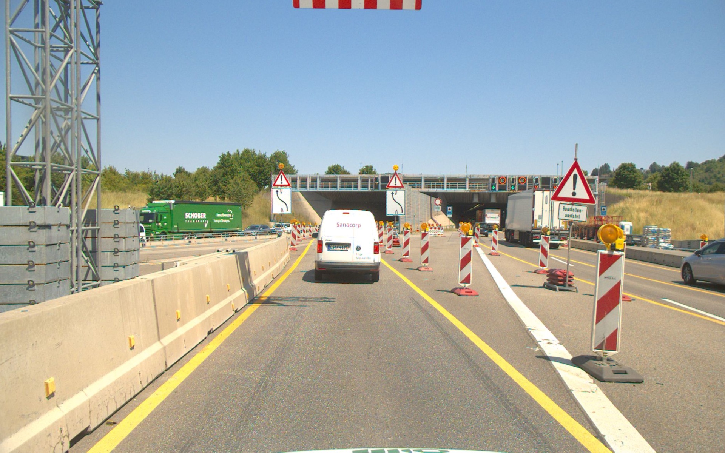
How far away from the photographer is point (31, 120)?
9.16 metres

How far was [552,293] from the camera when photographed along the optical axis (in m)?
14.4

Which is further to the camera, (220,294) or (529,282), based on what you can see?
(529,282)

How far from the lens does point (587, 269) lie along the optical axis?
914 inches

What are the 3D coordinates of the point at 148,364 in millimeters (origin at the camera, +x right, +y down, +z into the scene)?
(-1990, 1223, 5505)

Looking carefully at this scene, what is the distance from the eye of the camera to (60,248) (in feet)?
26.6

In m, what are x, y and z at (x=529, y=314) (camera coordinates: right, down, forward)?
(2.88, 1.56, 10.92)

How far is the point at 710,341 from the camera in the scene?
8629 mm

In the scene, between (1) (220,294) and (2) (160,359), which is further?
(1) (220,294)

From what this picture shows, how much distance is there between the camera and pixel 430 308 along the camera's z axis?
11.1 metres

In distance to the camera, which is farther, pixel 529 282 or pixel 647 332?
pixel 529 282

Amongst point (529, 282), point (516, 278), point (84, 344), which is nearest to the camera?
point (84, 344)

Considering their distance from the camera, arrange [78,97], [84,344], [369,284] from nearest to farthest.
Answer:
[84,344], [78,97], [369,284]

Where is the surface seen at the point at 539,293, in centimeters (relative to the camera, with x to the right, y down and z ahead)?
(399, 156, 1423)

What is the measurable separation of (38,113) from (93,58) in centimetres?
140

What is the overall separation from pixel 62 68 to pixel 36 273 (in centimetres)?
403

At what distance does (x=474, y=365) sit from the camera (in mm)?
6660

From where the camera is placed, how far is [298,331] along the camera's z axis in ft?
28.0

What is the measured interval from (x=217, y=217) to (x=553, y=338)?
2581 inches

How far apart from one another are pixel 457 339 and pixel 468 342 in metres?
0.33

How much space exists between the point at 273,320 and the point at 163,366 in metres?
3.46

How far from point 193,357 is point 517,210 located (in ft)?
148

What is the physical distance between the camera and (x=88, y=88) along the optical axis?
9945 mm
